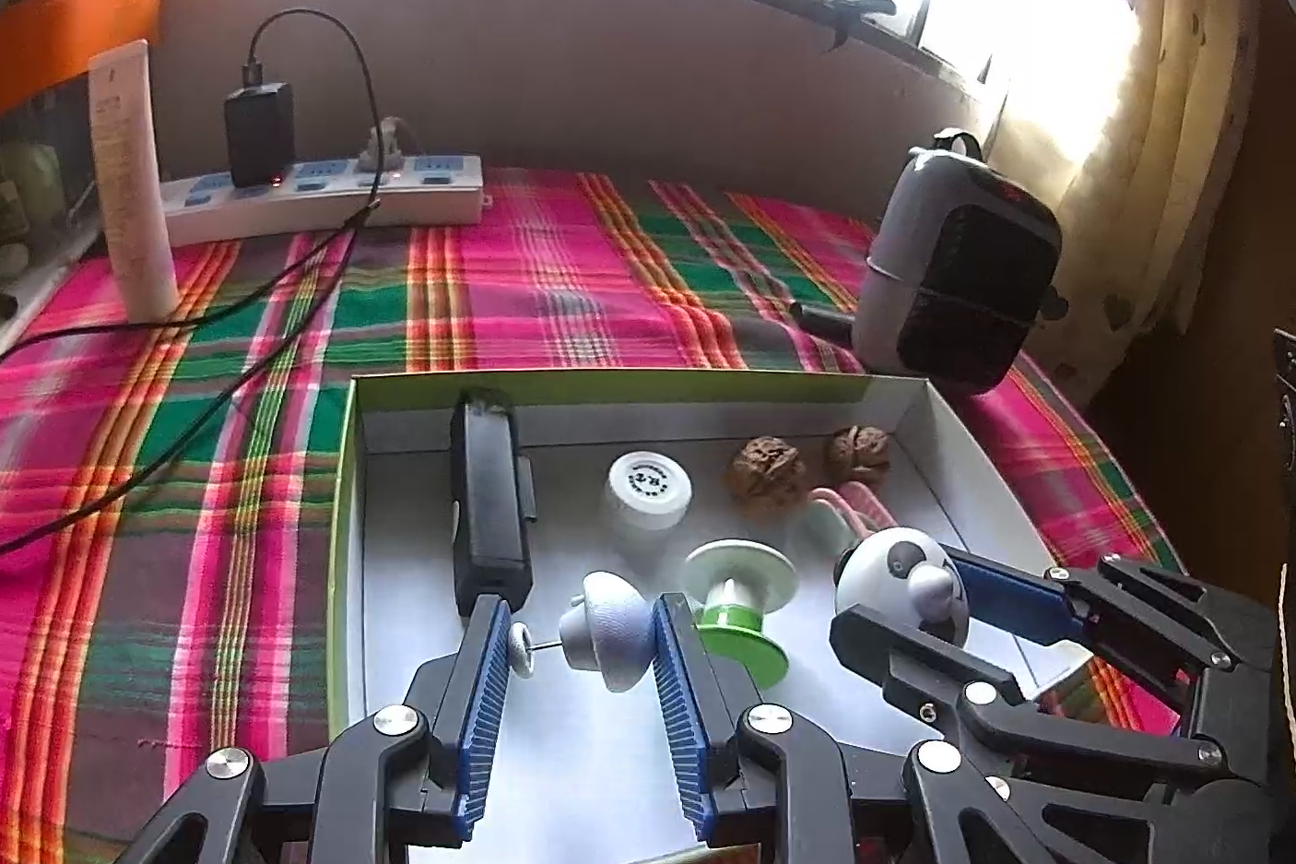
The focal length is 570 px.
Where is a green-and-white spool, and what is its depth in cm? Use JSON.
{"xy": [736, 605], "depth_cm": 14.2}
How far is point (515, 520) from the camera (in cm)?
14.9
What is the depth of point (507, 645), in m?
0.119
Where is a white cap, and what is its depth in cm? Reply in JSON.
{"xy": [647, 490], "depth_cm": 17.3}
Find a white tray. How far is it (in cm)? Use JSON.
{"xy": [953, 434], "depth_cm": 20.8}
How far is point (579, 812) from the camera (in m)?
0.122
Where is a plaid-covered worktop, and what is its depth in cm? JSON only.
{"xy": [118, 577], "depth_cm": 13.9}
